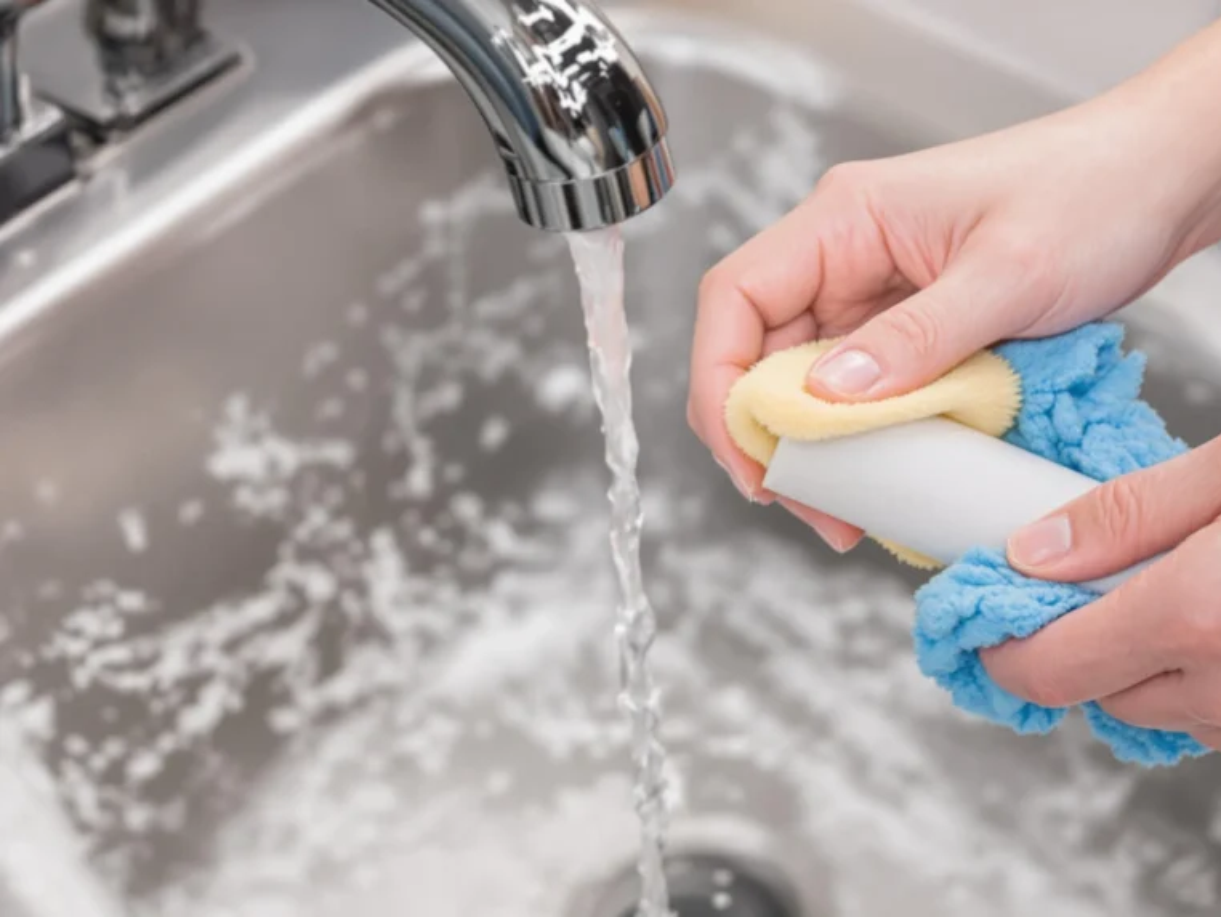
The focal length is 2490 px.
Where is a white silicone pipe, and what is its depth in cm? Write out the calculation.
Pixel: (931, 488)
Edge pixels: (769, 465), (1154, 560)
Size in pixels = sqrt((1154 - 769)^2 + (560 - 465)^2) = 397 px
Actual size: about 9.5 cm
Distance = focal length * actual size / size in pixels = 2490 * 9.5 / 397 = 59.6 cm
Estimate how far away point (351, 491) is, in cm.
83.9
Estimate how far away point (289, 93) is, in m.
0.804
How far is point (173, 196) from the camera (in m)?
0.765
